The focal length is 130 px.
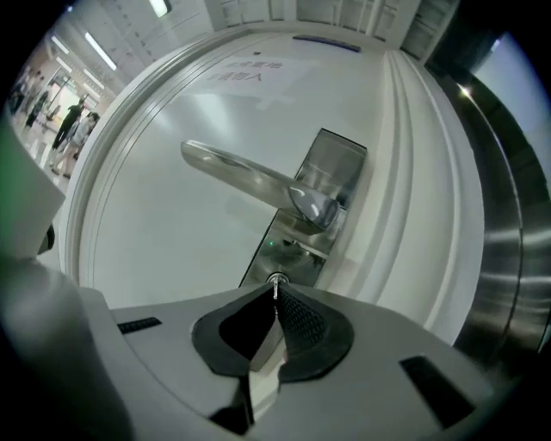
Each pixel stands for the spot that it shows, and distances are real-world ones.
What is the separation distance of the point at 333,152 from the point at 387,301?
0.172 m

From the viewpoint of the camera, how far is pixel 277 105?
17.1 cm

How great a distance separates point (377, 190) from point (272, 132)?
154 millimetres

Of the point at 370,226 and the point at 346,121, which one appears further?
the point at 346,121

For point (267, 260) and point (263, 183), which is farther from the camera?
point (267, 260)

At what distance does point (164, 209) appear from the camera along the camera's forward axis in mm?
159

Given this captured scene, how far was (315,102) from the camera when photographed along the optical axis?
167mm

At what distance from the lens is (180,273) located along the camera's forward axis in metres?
0.142

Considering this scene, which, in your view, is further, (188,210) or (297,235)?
(188,210)

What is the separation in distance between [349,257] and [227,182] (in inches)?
5.08

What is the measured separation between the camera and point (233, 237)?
14.4cm

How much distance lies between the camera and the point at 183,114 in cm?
19.2

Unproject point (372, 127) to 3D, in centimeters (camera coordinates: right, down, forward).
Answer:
(15.0, -14.8, 15.0)

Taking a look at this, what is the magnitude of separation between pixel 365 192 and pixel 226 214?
16.7 centimetres

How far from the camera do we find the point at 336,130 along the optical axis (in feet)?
0.507

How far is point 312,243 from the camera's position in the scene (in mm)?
122

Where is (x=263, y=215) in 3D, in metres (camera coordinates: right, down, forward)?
(-0.015, -0.006, 0.144)

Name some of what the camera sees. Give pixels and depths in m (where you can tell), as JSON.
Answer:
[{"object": "hall", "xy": [74, 120]}, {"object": "key", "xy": [276, 282]}, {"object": "lever handle", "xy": [250, 177], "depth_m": 0.081}, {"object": "steel lock plate", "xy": [301, 232], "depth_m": 0.123}]
